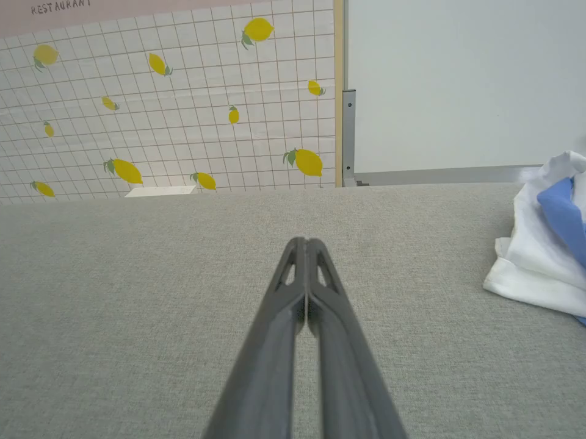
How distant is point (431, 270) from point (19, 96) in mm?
1187

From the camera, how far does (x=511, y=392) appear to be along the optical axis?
0.173 meters

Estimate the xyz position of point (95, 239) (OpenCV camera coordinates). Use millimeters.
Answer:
(-228, 23, 348)

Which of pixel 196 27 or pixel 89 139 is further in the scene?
pixel 89 139

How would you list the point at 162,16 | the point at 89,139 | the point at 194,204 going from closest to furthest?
the point at 194,204 < the point at 162,16 < the point at 89,139

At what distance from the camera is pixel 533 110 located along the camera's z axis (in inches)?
37.04

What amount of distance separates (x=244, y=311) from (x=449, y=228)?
0.747 feet

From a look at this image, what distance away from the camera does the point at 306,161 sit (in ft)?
3.009

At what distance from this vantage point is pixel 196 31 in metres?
0.751

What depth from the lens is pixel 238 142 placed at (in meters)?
0.902

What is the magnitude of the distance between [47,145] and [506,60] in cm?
144.5

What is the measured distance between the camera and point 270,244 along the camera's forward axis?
0.310 metres

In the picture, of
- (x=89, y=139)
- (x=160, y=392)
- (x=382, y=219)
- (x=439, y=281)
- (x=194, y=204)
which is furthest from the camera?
(x=89, y=139)

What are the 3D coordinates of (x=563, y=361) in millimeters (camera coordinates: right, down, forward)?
(174, 92, 186)

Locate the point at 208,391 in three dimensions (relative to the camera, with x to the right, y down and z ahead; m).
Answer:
(-0.053, 0.109, 0.190)

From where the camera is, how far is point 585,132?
96.0cm

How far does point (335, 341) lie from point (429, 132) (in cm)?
108.8

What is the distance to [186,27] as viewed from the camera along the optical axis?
74.7cm

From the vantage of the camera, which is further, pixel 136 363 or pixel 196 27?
pixel 196 27

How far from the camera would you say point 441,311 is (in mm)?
225

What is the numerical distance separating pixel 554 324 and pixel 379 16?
0.908 metres

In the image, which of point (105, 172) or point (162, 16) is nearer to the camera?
point (162, 16)

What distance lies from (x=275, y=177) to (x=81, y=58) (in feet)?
2.042
